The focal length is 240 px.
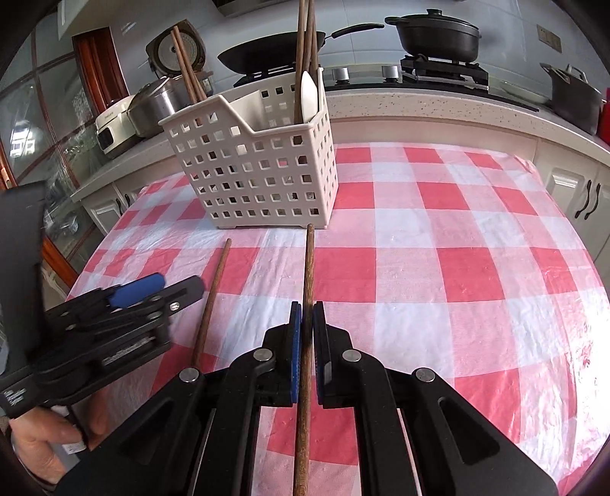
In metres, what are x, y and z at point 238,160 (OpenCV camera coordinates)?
(-0.060, -0.081, 0.192)

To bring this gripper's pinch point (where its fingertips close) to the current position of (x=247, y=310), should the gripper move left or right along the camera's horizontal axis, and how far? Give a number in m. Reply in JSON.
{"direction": "left", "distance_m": 0.049}

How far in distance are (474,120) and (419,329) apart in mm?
358

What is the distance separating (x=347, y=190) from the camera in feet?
0.90

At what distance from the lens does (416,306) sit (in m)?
0.16

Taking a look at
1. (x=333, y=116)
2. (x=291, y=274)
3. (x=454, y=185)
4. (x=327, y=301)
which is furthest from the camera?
(x=333, y=116)

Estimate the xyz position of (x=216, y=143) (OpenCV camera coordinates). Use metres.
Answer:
(-0.079, -0.096, 0.182)

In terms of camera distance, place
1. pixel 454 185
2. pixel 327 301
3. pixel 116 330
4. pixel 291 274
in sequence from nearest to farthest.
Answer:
1. pixel 116 330
2. pixel 327 301
3. pixel 291 274
4. pixel 454 185

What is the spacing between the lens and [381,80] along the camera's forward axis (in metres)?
0.38

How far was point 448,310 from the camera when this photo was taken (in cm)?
14.7

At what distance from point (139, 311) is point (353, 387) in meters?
0.12

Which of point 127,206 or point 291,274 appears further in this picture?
point 127,206

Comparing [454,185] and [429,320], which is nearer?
[429,320]

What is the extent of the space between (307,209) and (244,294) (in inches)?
3.81

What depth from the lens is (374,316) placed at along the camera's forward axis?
159mm

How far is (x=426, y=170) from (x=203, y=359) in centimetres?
33.6

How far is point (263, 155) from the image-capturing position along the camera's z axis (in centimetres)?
18.3

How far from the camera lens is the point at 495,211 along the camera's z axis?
0.20 meters

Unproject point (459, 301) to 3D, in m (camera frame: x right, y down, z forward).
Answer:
(0.116, 0.038, 0.149)

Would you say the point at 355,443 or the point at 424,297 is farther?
the point at 424,297

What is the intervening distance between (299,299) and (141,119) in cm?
82.2

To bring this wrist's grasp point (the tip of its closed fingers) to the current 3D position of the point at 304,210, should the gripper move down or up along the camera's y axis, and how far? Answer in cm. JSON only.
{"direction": "up", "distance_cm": 7.6}

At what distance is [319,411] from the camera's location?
0.396 ft

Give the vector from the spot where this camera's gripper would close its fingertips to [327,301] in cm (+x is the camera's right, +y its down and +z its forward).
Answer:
(1.5, 0.1, 4.8)

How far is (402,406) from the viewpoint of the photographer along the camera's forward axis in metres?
0.06

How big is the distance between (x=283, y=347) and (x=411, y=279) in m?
0.13

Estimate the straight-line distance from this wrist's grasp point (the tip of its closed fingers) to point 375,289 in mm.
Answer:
70
